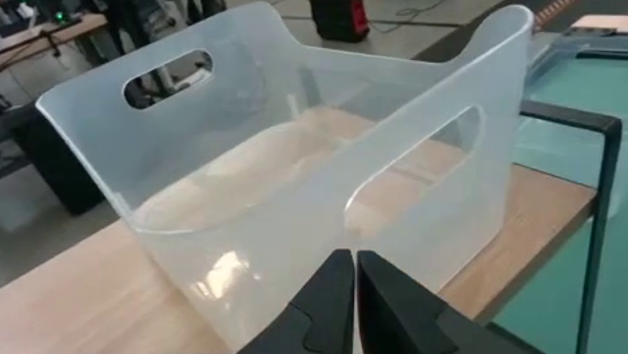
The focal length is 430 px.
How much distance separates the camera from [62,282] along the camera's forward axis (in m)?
0.245

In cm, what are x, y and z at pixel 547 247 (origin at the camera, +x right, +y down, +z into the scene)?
(9.7, 3.0, 17.9)

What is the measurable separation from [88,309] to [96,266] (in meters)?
0.034

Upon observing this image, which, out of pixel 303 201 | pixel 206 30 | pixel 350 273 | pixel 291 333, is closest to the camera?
pixel 291 333

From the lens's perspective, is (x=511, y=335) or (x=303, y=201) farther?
(x=511, y=335)

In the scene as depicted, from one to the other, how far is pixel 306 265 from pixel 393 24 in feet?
11.298

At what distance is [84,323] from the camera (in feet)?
0.703

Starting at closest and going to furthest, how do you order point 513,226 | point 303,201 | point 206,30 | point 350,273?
point 350,273, point 303,201, point 513,226, point 206,30

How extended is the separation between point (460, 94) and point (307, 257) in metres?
0.076

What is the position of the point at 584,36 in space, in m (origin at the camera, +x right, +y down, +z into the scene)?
(0.406, -0.210, 0.651)

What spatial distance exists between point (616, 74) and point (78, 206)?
7.337 feet

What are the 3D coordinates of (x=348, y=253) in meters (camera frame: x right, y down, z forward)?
(0.008, 0.018, 0.102)

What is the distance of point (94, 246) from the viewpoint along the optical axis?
10.57 inches

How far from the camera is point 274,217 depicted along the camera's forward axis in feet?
0.419

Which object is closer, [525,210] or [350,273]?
[350,273]

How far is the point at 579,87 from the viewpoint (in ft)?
1.845

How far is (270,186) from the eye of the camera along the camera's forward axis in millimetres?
272

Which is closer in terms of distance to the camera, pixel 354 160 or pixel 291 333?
pixel 291 333

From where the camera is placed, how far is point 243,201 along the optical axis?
26.8 centimetres

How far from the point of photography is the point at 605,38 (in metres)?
0.627

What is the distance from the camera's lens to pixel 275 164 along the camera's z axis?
0.950 ft

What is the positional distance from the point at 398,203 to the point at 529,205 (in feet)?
0.226

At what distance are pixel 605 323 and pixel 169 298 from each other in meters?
0.288
